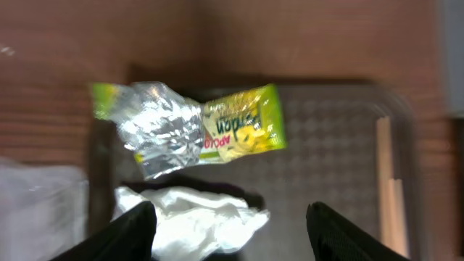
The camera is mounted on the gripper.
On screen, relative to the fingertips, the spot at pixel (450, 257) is lower.
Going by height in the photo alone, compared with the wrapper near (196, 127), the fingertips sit lower.
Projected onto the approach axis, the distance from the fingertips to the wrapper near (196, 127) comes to 10.5 centimeters.
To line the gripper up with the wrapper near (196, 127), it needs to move 3.0 centimeters to the left.
